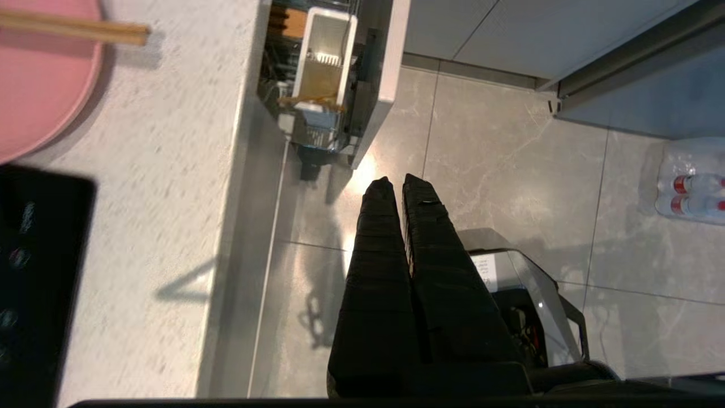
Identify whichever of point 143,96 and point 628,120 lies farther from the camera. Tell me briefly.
That's point 628,120.
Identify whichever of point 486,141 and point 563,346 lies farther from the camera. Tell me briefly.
That's point 486,141.
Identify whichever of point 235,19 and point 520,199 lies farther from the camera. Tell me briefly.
That's point 520,199.
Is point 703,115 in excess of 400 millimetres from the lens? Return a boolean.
True
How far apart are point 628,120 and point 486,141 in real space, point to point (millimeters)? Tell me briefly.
approx 416 millimetres
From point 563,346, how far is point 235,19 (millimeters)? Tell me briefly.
About 1026 millimetres.
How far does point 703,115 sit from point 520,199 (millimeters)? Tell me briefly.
Roughly 497 millimetres in a straight line.
